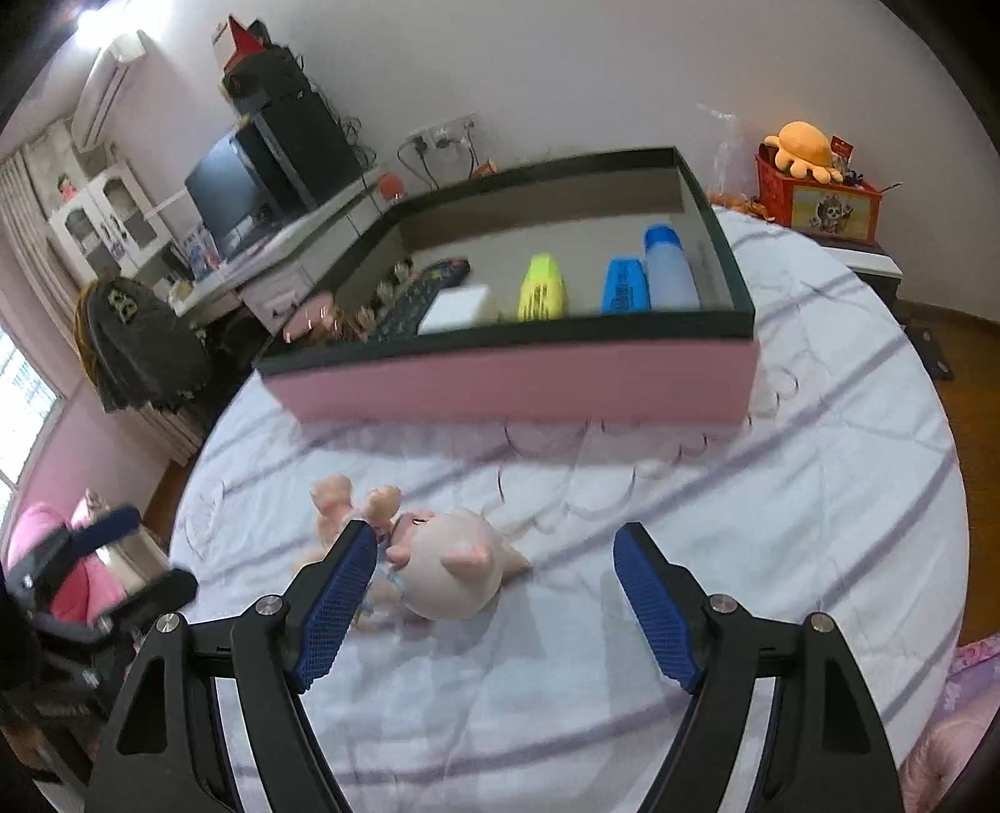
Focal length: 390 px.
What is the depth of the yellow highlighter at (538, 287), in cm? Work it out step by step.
Real size ≈ 2.5 cm
Edge pixels: (521, 287), (564, 287)
Size in the image = 564 - 521 = 43 px
Distance = focal length · real size / size in the image = 390 · 2.5 / 43 = 22.7 cm
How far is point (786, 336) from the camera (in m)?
0.154
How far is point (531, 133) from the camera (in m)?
0.852
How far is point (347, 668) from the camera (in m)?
0.134
